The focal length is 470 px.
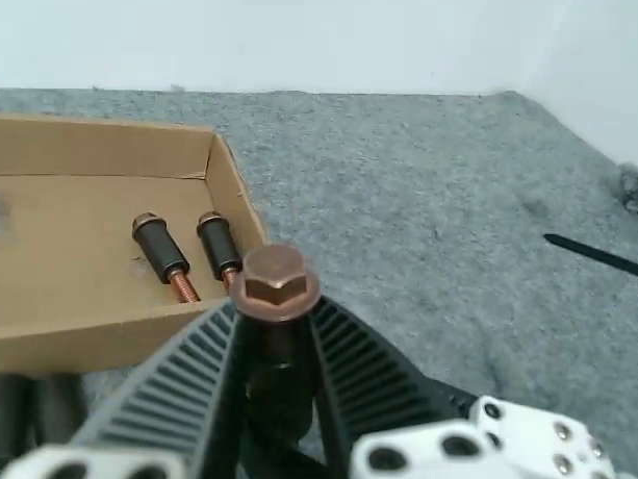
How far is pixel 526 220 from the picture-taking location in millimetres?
452

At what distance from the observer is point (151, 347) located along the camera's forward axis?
0.238m

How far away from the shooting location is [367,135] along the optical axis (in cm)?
49.7

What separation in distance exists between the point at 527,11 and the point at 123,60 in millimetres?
473

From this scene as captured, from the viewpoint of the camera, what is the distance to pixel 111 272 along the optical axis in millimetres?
283

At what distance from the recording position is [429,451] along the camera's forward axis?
0.072m

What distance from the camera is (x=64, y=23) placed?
1.177 ft

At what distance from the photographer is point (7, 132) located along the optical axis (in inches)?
11.22

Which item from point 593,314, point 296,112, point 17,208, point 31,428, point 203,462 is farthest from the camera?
point 296,112

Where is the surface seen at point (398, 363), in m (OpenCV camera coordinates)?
(0.016, 0.025, 0.092)

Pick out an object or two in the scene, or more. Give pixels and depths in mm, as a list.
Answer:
- copper bolt (273, 282): 107 mm

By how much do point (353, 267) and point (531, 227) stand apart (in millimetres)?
201

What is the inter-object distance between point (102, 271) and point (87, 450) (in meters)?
0.230

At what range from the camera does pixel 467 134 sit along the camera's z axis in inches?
21.75

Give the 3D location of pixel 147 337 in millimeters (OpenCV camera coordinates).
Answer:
(-85, 48, 231)

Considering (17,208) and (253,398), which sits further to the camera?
(17,208)

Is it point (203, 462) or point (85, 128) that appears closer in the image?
point (203, 462)
